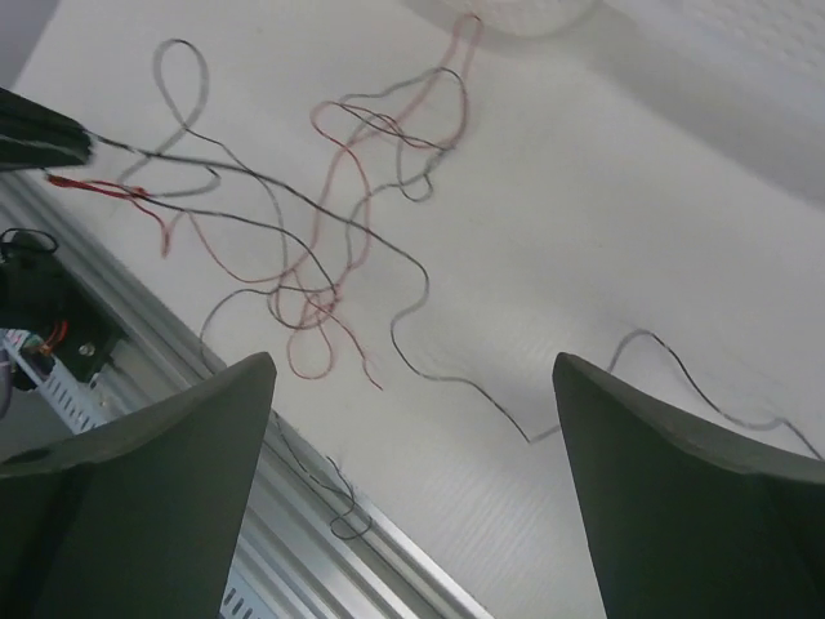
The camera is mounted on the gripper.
Do you know how far the fingertips are from the perforated basket located at 525,22? No need to be exact. Reply in plain English.
Answer: The gap is 32 cm.
